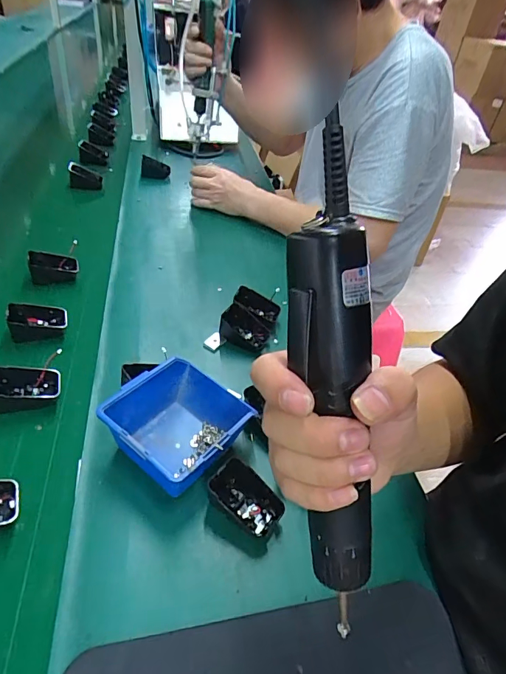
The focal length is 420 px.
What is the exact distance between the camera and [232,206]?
0.85 metres

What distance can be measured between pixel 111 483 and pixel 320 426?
29.0cm

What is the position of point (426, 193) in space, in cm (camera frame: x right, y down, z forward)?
(33.7, -27.8, 81.3)

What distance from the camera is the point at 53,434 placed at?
44.1 centimetres

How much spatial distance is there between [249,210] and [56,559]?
2.233 ft

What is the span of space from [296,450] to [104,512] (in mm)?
266

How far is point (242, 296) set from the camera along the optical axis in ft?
2.00

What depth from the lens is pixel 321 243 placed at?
18.2 cm

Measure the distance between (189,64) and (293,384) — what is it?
33.27 inches

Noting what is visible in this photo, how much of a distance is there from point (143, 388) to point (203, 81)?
0.70 metres

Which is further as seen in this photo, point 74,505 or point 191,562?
point 74,505

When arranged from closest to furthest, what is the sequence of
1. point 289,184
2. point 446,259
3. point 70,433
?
point 70,433 → point 289,184 → point 446,259

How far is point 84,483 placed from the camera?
403 mm

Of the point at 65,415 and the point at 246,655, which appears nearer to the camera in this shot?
the point at 246,655

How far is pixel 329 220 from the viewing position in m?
0.19

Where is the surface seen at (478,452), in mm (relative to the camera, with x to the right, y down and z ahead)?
(190, 97, 353)

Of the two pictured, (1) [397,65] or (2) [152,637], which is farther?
(1) [397,65]

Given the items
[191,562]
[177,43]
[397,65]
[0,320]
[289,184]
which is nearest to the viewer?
[191,562]

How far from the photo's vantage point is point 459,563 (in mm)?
341

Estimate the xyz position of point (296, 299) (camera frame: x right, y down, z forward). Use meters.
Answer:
(0.020, -0.017, 0.191)

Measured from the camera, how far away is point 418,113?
2.139ft

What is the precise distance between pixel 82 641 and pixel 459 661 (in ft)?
0.94

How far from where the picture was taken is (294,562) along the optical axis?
37.0cm
